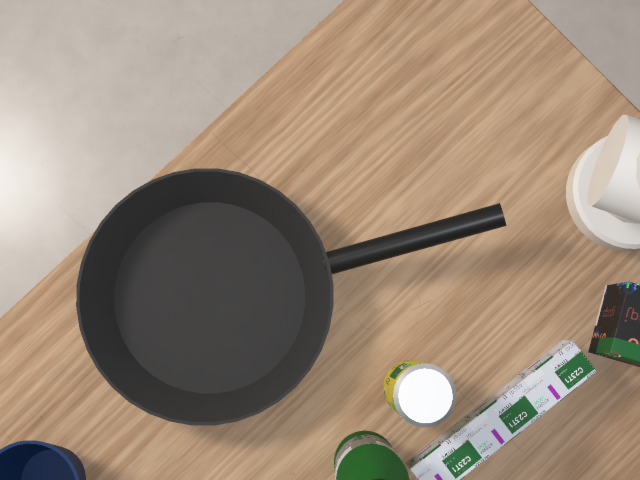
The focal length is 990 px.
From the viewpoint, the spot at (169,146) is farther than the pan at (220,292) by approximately 70.8 centimetres.
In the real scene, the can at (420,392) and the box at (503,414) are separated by 12.6 centimetres, point to point.
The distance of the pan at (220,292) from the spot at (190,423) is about 13.1 centimetres.
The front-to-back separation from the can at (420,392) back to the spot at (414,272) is 14.4 centimetres.
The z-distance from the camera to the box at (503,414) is 91.2 centimetres.
